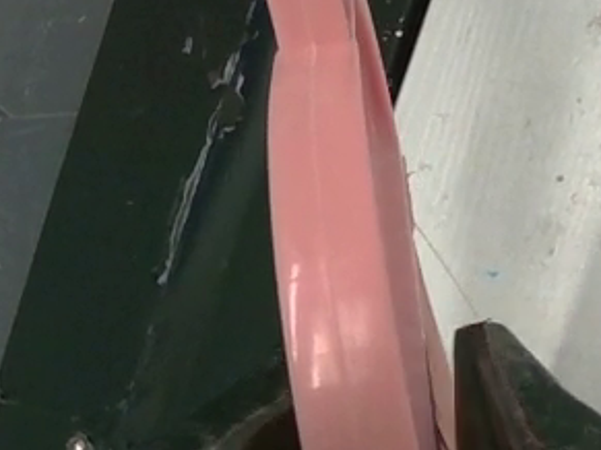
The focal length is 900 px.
Which object lies further away from the lens, the spot at x=374, y=372 or the spot at x=104, y=215?
Answer:
spot at x=104, y=215
From where the camera sits, does the spot at x=401, y=13 lie nearer than the spot at x=306, y=442? Answer yes or no.
Answer:
no
Based on this photo, what's the distance between the spot at x=38, y=316 and the spot at x=374, y=372 (inches)? Number only.
Answer:
12.1
Checking: how far is the spot at x=131, y=13 from my camera right now (inches)? Number only.
Answer:
14.2
From this vantage point, how far off is the spot at x=38, y=316 (inches)? Number only.
Answer:
14.6
I'd like the distance from the camera to the spot at x=213, y=48. (in inches) Number only.
Answer:
13.1
Between the spot at x=401, y=13 and the spot at x=213, y=48, how far is it (inches)? Number only.
Answer:
3.0
Find the real distance, not the image one, between the spot at x=131, y=13 and the spot at x=306, y=442. (in inches) Number only.
Answer:
11.9
